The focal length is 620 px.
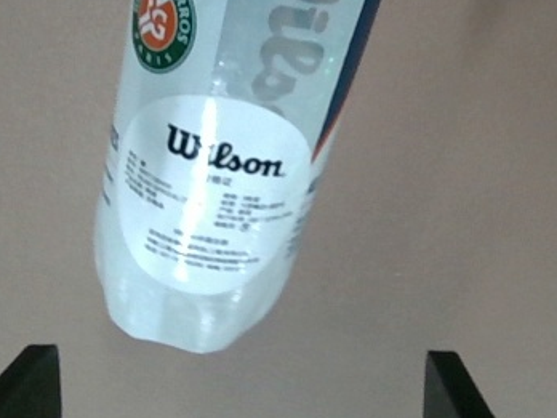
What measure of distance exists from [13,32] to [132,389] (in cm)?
19.6

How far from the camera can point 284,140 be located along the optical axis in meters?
0.177

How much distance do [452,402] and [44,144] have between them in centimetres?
19.9

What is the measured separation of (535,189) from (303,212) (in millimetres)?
116

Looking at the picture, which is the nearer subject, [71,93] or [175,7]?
[175,7]

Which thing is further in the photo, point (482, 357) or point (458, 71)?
point (482, 357)

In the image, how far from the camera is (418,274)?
0.290 metres

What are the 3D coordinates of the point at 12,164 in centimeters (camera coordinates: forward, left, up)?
(26.6, 11.5, 1.9)

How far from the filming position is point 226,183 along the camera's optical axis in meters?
0.181

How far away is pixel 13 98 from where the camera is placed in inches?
9.82

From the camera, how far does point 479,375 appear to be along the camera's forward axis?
32.3 cm

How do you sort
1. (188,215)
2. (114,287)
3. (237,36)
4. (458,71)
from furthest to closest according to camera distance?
(458,71)
(114,287)
(188,215)
(237,36)

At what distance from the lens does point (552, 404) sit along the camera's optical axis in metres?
0.333

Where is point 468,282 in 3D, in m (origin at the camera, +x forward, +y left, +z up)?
(0.291, -0.088, -0.034)

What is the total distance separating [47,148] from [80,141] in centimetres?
1.5

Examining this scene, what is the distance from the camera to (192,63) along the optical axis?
6.39 inches

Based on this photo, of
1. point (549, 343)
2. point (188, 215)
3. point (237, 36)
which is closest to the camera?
point (237, 36)

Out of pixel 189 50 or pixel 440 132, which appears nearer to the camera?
pixel 189 50

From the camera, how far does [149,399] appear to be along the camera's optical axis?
343 millimetres

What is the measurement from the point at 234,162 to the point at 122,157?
1.49 inches

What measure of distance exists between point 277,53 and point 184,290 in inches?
3.34

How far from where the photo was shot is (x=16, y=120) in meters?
0.255

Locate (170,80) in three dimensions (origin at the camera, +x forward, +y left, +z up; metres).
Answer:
(0.167, 0.030, 0.035)
